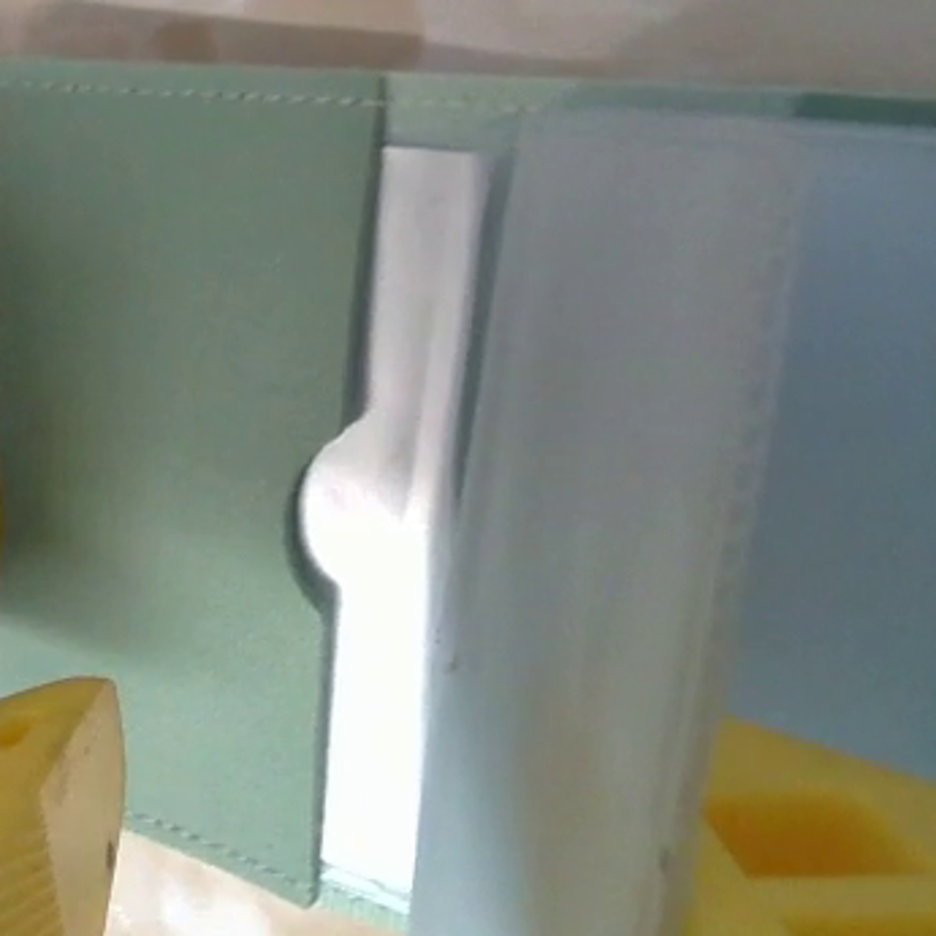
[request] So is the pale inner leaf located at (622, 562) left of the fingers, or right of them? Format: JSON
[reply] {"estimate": "right"}
